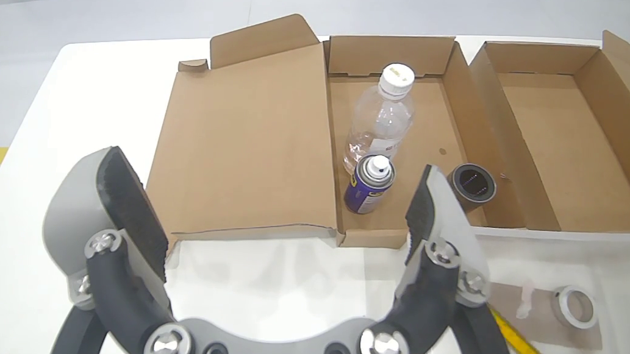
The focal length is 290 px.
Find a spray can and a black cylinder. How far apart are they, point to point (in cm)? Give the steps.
Spray can: at (370, 185), depth: about 31.7 cm
Black cylinder: at (474, 184), depth: about 34.9 cm
Offset across the image: about 13.9 cm
Depth offset = 34.9 - 31.7 = 3.2 cm
Straight-line distance = sqrt(offset across the image^2 + depth offset^2) = sqrt(13.9^2 + 3.2^2) = 14.3 cm
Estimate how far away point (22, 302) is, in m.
0.357
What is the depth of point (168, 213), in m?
0.398
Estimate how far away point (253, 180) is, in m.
0.389
